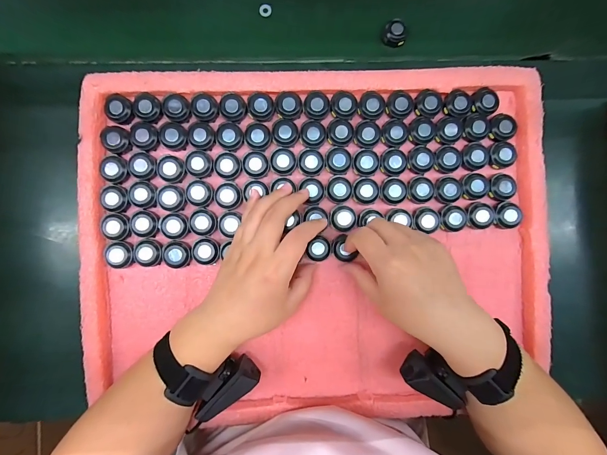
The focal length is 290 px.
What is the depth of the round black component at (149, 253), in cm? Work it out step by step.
Edges: (133, 253), (161, 253)
Physical size ≈ 3.0 cm
Apparent size = 161 - 133 = 28 px
Depth = focal length * physical size / apparent size = 290 * 3.0 / 28 = 31.1 cm
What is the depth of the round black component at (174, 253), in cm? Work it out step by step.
Edges: (162, 254), (190, 254)
Physical size ≈ 3.1 cm
Apparent size = 190 - 162 = 28 px
Depth = focal length * physical size / apparent size = 290 * 3.1 / 28 = 32.1 cm
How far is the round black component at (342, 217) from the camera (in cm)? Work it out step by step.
Edges: (343, 206), (343, 232)
Physical size ≈ 2.8 cm
Apparent size = 232 - 206 = 26 px
Depth = focal length * physical size / apparent size = 290 * 2.8 / 26 = 31.2 cm
